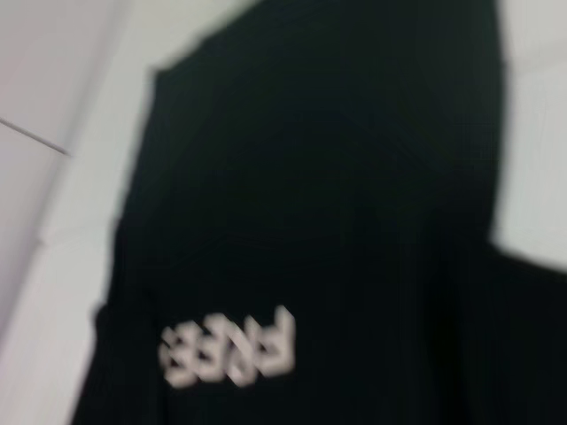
What's the z-distance of the spot at pixel <384, 278> from the camera?
a. 0.175 m b. 0.371 m c. 0.083 m d. 0.786 m
Answer: b
Out of the spot at pixel <299, 265> and the spot at pixel <543, 88>, which is closer in?
a. the spot at pixel <543, 88> b. the spot at pixel <299, 265>
Answer: a
Is the distance from the camera to the spot at pixel <176, 158> greater than the distance to the spot at pixel <501, 359>?
a. Yes b. No
Answer: a
is the spot at pixel <50, 412> behind the spot at pixel <92, 106> depth-wise
a. Yes b. No
Answer: b
What's the distance between the spot at pixel <299, 265> and the spot at pixel <92, 106>?
a. 1.191 m b. 2.109 m c. 0.380 m d. 0.673 m
Answer: d
what's the real distance the spot at pixel <543, 88> to the spot at pixel <50, 412>
a. 0.595 m b. 0.424 m
Answer: a
